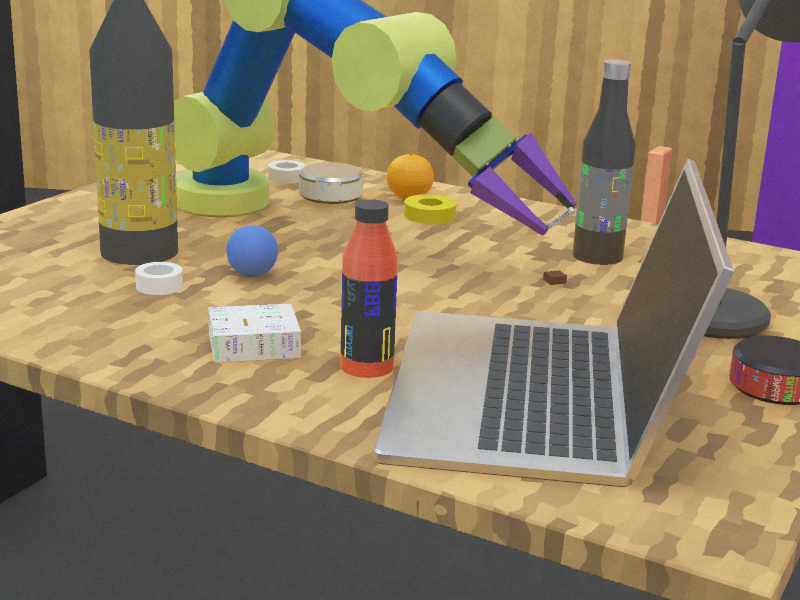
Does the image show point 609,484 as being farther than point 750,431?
No

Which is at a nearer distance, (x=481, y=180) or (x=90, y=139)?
(x=481, y=180)

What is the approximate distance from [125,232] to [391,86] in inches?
13.32

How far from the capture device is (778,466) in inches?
40.02

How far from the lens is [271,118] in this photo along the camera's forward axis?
158.6 centimetres

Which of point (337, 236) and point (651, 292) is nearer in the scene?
point (651, 292)

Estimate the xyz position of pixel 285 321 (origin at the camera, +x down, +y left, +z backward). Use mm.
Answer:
(21, 109, -1187)

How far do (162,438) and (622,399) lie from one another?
1.883m

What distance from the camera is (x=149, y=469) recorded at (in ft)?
8.772

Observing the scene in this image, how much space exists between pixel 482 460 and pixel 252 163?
92.1 centimetres

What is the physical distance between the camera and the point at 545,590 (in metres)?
2.314

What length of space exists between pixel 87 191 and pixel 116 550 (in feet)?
3.202

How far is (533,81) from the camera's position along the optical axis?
4.238m

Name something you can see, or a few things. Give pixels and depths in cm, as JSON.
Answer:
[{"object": "laptop", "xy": [562, 371], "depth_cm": 114.2}, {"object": "ball", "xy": [252, 250], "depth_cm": 133.9}]

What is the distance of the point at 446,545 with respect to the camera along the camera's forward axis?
96.16 inches

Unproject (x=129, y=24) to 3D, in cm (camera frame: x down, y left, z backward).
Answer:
(-29.0, 28.5, -131.2)

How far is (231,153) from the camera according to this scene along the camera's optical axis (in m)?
1.547

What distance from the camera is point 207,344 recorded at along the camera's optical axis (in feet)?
3.937
